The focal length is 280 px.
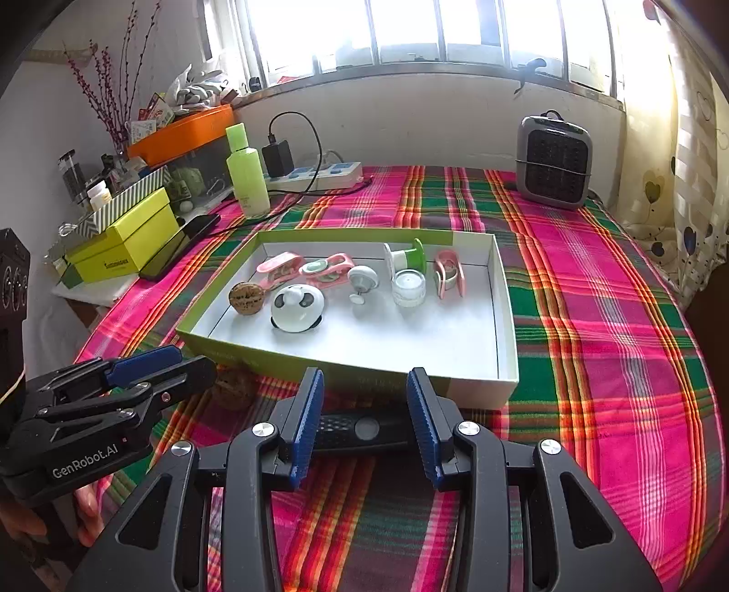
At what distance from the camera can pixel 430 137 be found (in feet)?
1.691

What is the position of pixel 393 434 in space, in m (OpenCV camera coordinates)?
(0.016, 0.066, 0.132)

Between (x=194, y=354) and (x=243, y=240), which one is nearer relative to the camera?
(x=194, y=354)

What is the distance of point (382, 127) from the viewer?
525 mm

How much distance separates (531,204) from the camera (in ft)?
1.115

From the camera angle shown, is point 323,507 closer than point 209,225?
Yes

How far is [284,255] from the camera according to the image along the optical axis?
26.3 cm

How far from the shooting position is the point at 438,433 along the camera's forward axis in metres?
0.076

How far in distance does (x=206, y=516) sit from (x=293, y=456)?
0.035m

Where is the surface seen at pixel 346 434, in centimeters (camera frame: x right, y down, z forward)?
(-0.8, 6.7, 13.5)

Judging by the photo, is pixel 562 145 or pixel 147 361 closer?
pixel 147 361

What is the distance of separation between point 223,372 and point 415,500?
14.7cm

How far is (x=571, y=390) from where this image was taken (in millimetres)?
146

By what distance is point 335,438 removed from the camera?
13.4 centimetres

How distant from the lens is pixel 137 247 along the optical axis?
0.360 m

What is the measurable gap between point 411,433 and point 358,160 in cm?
60.7

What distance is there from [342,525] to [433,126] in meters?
0.649

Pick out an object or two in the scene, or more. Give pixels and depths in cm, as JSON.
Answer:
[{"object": "shallow green-rimmed box", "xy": [506, 319], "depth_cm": 16.7}, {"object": "round button", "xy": [368, 430], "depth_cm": 13.6}, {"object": "small white jar", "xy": [409, 286], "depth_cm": 21.5}, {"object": "green-and-white spool", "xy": [408, 260], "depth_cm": 23.1}, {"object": "small grey heater", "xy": [554, 162], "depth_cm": 28.6}]
